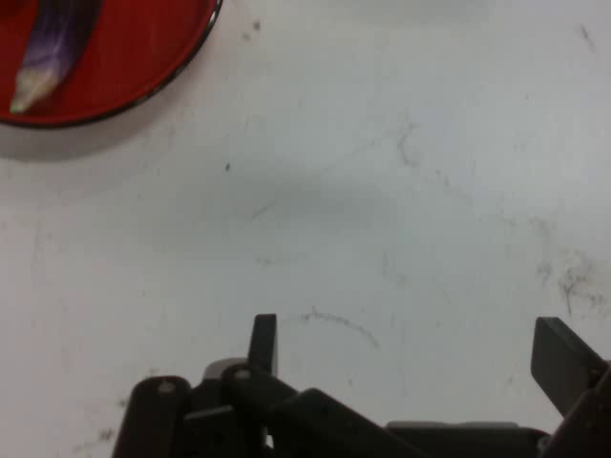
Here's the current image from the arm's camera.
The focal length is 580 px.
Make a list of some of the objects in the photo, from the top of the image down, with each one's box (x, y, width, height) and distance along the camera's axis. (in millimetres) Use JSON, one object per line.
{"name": "red plate", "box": [0, 0, 222, 128], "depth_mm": 440}
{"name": "purple eggplant", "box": [11, 0, 92, 114], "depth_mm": 420}

